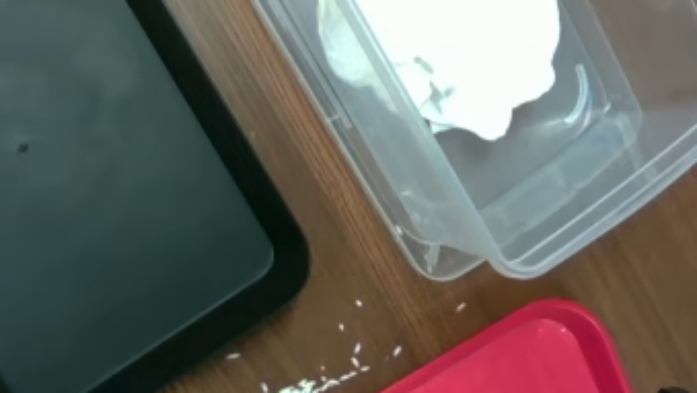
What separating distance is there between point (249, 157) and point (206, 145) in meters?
0.024

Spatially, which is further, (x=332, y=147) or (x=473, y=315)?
(x=473, y=315)

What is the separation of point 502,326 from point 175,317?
195 millimetres

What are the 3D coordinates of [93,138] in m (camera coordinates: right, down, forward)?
(-0.131, -0.030, 0.337)

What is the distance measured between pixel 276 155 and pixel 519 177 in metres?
0.153

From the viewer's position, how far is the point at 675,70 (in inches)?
15.19

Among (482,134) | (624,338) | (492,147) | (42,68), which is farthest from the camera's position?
(624,338)

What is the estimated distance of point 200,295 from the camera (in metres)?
0.355

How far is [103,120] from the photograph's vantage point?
0.339 metres

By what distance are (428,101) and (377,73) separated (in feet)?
0.305

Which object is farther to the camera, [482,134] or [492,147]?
[492,147]

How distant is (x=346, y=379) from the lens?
38.4 cm

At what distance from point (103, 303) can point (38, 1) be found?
157 mm

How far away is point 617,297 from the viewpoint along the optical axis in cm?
44.7

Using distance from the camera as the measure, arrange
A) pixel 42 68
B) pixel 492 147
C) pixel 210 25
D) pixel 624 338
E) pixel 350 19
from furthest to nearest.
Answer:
pixel 624 338
pixel 492 147
pixel 210 25
pixel 42 68
pixel 350 19

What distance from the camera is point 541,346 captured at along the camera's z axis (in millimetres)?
423

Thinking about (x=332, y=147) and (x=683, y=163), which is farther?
(x=332, y=147)

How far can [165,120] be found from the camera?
0.349 m

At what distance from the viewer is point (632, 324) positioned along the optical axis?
0.451 m

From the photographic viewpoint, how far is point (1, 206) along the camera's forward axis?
324mm

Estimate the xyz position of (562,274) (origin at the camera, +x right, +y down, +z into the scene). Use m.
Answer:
(0.137, 0.050, 0.433)

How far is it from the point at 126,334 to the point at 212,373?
0.051 meters

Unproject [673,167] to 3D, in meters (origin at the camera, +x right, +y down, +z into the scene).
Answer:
(0.158, -0.014, 0.328)
